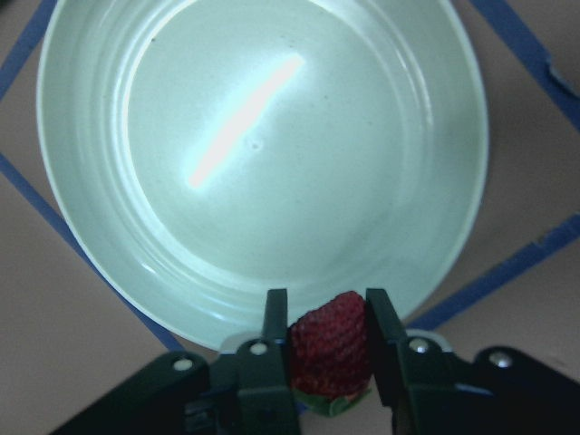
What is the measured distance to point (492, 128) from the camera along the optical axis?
17.9cm

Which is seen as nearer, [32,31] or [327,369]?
[327,369]

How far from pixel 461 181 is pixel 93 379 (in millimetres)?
254

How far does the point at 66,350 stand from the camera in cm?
27.2

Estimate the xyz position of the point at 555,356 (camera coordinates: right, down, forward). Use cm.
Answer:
(12.2, 6.7, 20.0)

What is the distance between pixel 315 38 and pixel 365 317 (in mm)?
117

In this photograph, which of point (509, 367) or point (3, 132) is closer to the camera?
point (509, 367)

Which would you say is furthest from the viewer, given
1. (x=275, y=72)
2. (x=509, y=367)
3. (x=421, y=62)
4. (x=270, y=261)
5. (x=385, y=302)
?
(x=270, y=261)

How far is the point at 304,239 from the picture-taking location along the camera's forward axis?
0.673 feet

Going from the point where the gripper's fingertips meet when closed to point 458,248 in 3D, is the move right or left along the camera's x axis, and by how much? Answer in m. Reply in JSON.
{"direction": "right", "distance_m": 0.053}

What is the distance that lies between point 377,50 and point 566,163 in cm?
9.2

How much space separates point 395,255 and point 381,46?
0.089m

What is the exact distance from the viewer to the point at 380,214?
0.191m

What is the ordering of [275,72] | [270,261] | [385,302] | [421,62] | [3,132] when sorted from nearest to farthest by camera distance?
[385,302], [421,62], [275,72], [270,261], [3,132]

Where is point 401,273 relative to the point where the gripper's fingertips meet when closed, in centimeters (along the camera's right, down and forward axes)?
(3.5, -1.3, 3.0)

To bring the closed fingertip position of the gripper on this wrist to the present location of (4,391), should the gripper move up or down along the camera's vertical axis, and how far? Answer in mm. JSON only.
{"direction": "down", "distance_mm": 87}

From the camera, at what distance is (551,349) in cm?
19.9

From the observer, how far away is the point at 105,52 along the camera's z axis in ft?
0.643

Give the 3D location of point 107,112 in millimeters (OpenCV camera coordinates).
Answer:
(-93, -50, 207)

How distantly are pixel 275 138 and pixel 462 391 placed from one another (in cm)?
13.5

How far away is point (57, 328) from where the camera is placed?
0.269 meters

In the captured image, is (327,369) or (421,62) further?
(421,62)

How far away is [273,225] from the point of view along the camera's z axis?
0.681ft

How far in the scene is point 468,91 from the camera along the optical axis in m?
0.159

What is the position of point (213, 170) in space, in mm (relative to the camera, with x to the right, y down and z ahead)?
(-41, -22, 207)

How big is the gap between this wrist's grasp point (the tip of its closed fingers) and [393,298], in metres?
0.045

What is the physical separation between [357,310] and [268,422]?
6.5cm
